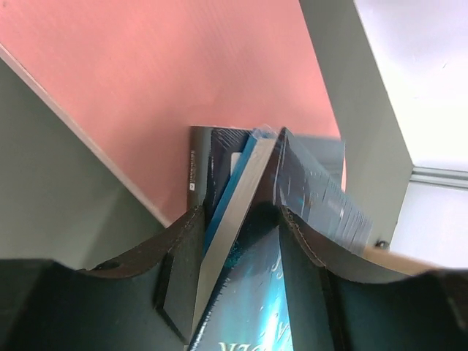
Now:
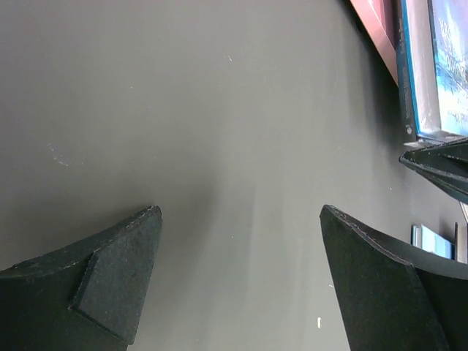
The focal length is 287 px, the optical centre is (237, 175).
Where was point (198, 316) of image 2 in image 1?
out of view
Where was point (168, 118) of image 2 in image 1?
out of view
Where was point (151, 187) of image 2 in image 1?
out of view
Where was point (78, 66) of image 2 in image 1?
out of view
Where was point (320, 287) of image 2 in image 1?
out of view
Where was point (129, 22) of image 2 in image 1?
out of view
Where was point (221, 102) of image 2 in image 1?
out of view
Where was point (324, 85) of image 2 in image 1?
out of view
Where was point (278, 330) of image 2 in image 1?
out of view
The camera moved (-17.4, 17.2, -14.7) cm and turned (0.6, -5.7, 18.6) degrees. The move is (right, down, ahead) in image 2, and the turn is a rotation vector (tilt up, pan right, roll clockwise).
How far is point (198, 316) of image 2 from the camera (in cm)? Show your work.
Match in image 1: out of view, so can't triangulate
Depth ≈ 16.5 cm
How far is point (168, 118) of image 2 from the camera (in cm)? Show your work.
Match in image 1: out of view, so can't triangulate
Depth ≈ 16.4 cm
